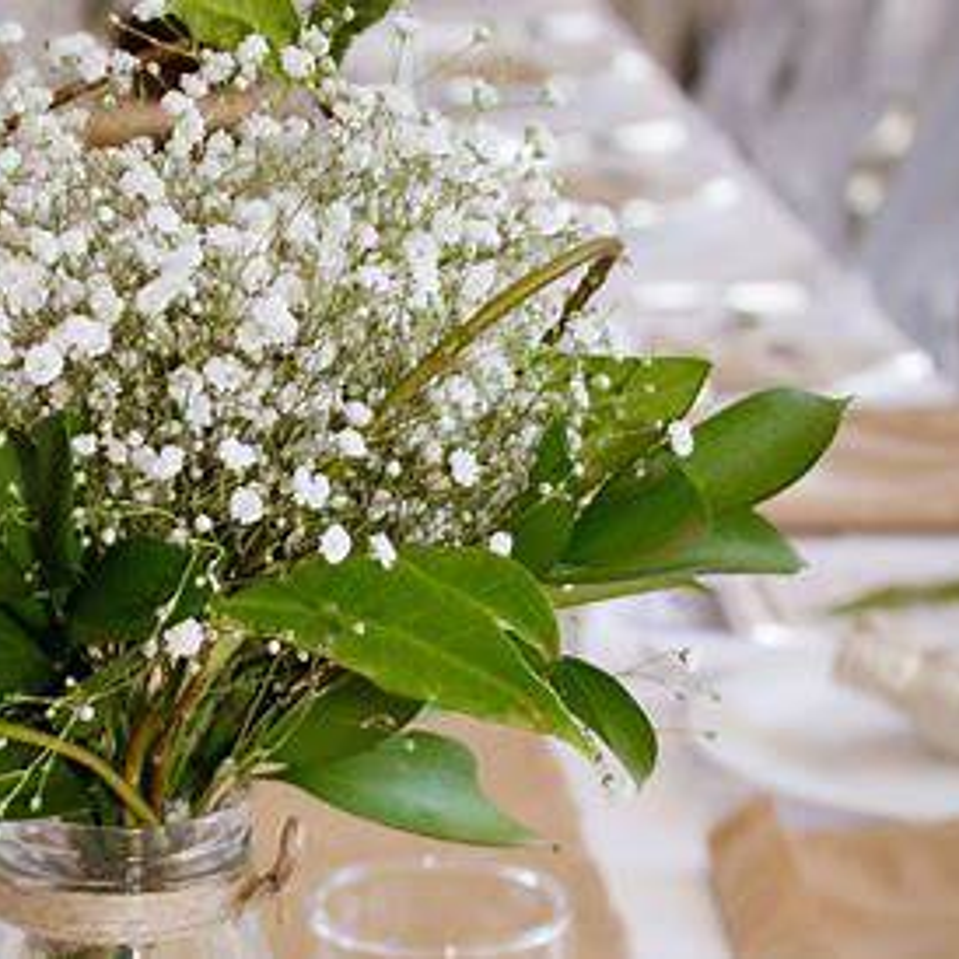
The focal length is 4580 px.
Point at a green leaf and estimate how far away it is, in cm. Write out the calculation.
Location: (421, 628)
Endpoints: (222, 600), (554, 652)
Apparent size = √((554 − 222)² + (652 − 600)²) = 336 px
Physical size ≈ 9.1 cm
Distance from the camera = focal length × physical size / apparent size = 4580 × 9.1 / 336 = 124.0 cm
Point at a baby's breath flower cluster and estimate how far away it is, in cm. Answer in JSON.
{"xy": [141, 316], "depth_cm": 129.6}
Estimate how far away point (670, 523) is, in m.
1.317
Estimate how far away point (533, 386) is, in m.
1.338
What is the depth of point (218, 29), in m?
1.367
